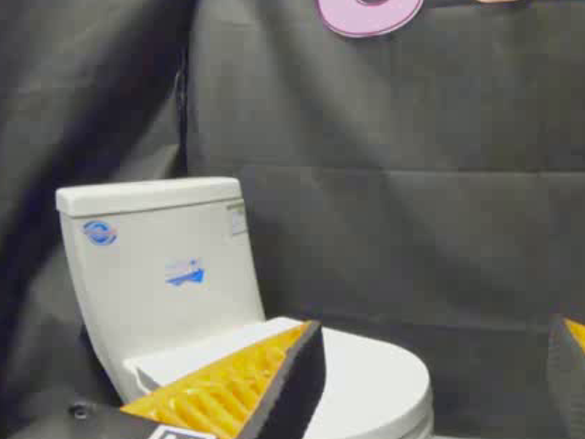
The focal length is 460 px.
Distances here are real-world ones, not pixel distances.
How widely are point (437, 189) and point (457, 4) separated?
0.411 metres

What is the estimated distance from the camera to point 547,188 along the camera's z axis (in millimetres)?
734

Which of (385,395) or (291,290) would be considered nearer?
(385,395)

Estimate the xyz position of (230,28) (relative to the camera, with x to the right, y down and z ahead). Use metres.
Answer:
(-0.176, -0.504, 1.025)

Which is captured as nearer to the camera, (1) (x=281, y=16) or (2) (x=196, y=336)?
(2) (x=196, y=336)

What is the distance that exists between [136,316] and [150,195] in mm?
226

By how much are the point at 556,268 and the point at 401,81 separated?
514mm

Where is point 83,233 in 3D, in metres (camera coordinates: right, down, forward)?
(-0.329, 0.037, 0.669)

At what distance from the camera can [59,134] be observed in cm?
86.6

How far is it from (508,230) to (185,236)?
22.87 inches

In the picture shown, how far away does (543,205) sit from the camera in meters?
0.745

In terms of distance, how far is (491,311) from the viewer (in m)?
0.842

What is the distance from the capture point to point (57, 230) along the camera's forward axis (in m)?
0.890

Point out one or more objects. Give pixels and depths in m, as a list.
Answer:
- white toilet (196, 302): 0.807 m

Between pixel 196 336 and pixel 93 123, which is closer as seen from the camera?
pixel 196 336

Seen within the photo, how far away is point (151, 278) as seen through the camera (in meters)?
0.746

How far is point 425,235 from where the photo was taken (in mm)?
879

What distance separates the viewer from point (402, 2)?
30.99 inches
